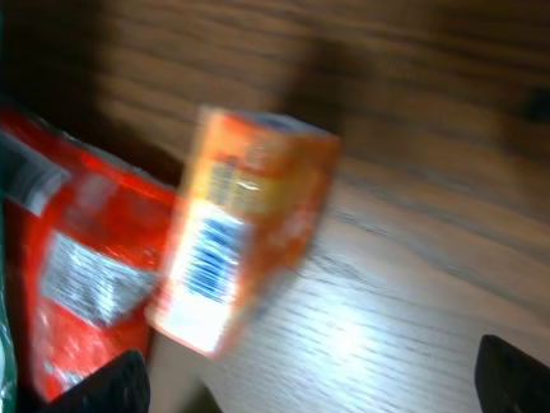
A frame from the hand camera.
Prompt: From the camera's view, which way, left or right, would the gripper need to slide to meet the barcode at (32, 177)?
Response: Left.

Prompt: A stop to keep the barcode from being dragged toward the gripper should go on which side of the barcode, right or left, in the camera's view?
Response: Right.

